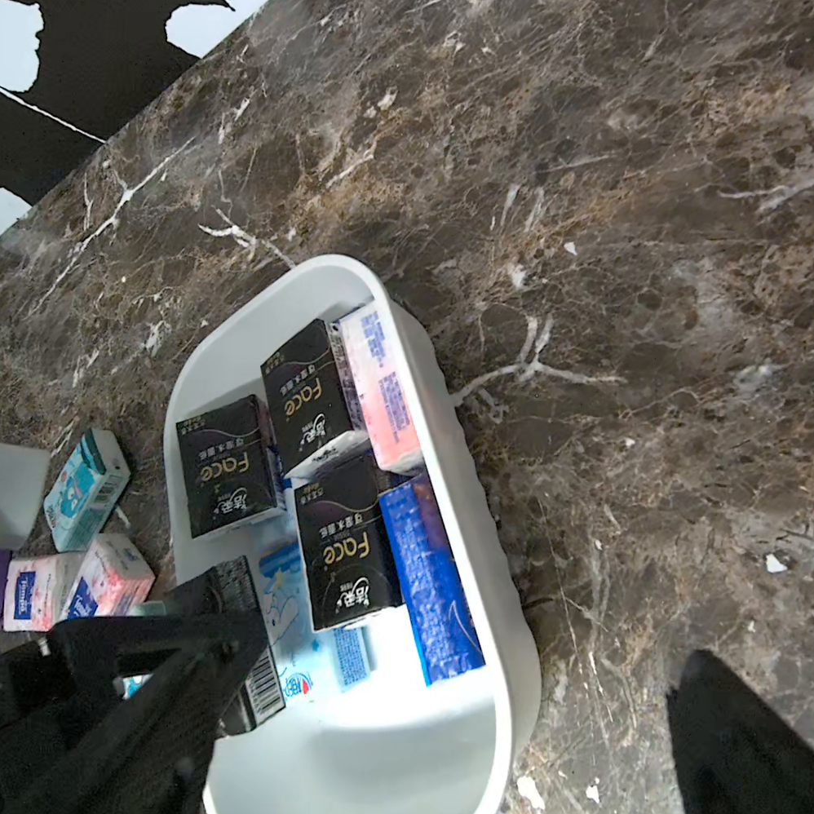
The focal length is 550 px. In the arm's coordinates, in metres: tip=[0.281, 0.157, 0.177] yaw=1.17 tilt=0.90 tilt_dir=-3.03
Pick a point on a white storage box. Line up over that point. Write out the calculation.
White storage box: pixel (386, 758)
Going straight down, the gripper lands at: (644, 594)
Gap right in the picture ≈ -0.133 m
Gap up in the picture ≈ -0.079 m
Picture right, in the arm's axes = (cos(yaw), sin(yaw)) = (cos(1.17), sin(1.17)) = (0.390, 0.921)
Picture up, in the arm's axes = (-sin(yaw), cos(yaw)) = (-0.921, 0.390)
Move = gap right * picture right + gap up * picture up = -0.133 * (0.390, 0.921) + (-0.079) * (-0.921, 0.390) = (0.021, -0.153) m
Target = tip + move = (0.281, 0.157) + (0.021, -0.153) = (0.302, 0.004) m
Length of the move = sqrt(0.021^2 + (-0.153)^2) = 0.154 m
Lined up already (within 0.02 m)? 0.154 >= 0.02, so no
